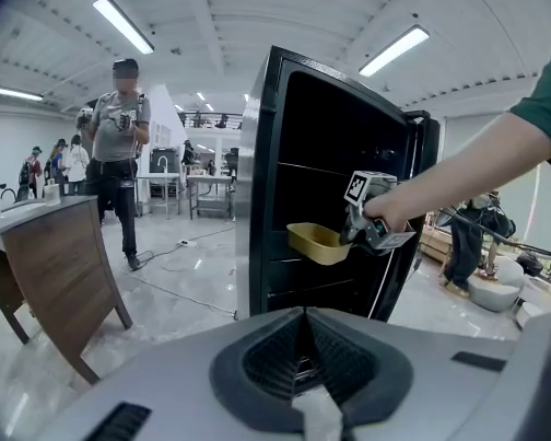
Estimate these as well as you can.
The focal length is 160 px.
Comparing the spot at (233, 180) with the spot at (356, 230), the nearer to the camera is the spot at (356, 230).
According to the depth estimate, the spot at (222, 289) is 122 centimeters from the camera.
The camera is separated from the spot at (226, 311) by 100 centimeters.
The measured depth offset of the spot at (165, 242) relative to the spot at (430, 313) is 106 centimeters.
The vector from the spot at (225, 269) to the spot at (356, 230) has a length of 139 centimeters.
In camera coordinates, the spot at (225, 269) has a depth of 149 centimeters.
